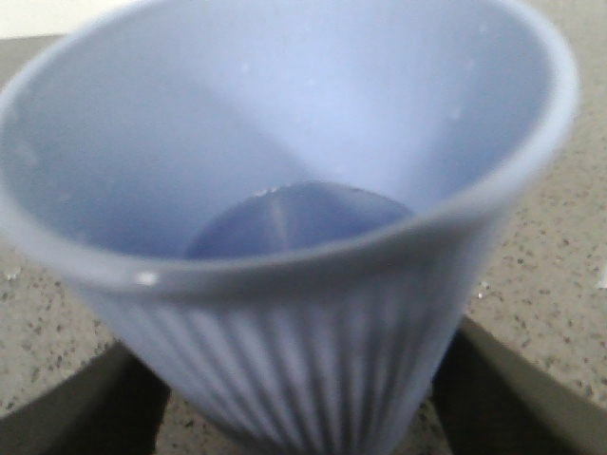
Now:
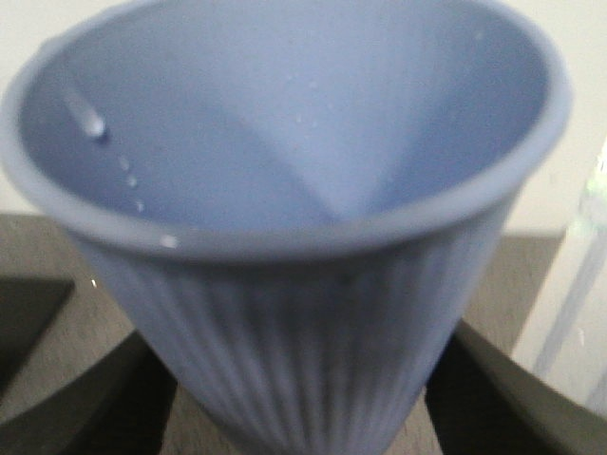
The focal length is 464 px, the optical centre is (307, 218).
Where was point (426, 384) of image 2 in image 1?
on the gripper
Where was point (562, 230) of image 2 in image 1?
out of view
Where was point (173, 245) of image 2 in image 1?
moved
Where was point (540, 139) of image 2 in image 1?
moved
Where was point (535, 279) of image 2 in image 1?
out of view
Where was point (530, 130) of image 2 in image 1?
moved
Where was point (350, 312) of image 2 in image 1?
moved
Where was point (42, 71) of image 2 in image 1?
moved
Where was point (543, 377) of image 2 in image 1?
out of view
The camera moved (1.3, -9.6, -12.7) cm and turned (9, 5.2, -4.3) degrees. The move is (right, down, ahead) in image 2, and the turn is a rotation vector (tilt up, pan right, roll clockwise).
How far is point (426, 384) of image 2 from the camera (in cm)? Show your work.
Same point in image 1: it moves with the camera, so can't triangulate
Depth by eye ≈ 8.1 cm
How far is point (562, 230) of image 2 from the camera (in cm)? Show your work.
Same point in image 1: out of view, so can't triangulate
Depth by eye ≈ 49.4 cm
